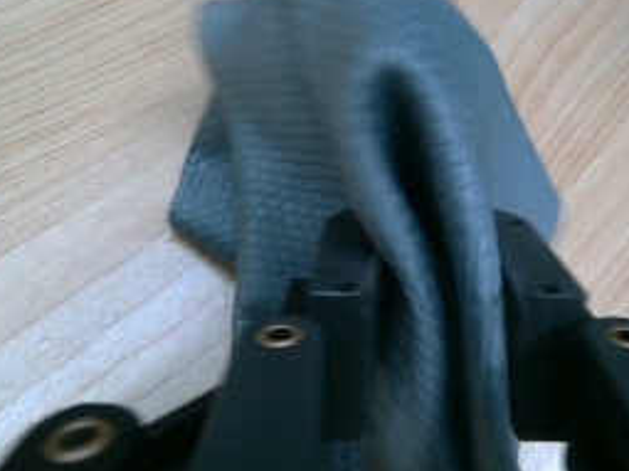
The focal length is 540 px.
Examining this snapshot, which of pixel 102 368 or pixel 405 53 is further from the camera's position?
pixel 102 368

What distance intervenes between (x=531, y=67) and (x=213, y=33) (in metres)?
0.124

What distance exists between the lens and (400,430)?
0.088 metres

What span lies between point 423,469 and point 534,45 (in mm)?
178

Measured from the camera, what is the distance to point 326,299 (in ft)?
0.248

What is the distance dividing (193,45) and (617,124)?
0.504ft

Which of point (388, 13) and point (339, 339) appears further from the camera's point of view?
point (388, 13)

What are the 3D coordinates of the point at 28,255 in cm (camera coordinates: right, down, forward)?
(-6.7, 0.5, 13.2)

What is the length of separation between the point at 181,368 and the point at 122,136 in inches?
2.67

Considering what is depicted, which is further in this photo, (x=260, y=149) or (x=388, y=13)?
(x=260, y=149)

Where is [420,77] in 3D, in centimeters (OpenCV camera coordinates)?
(1.8, -2.7, 8.8)

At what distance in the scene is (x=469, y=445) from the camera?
0.272 feet

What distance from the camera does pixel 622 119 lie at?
19.0cm

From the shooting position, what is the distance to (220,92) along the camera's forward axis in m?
0.129

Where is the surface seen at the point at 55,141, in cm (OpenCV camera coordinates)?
(-6.9, -2.5, 14.9)

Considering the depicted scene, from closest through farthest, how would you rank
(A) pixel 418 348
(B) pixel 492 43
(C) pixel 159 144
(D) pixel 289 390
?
(D) pixel 289 390, (A) pixel 418 348, (C) pixel 159 144, (B) pixel 492 43

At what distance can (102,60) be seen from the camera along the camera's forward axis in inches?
6.50

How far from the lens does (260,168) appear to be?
115 millimetres

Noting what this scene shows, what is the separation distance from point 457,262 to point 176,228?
8.0 centimetres

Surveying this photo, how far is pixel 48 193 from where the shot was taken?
0.141 metres

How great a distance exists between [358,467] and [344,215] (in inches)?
1.76

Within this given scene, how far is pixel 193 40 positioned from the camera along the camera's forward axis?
175 millimetres

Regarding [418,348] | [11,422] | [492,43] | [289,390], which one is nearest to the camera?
[289,390]
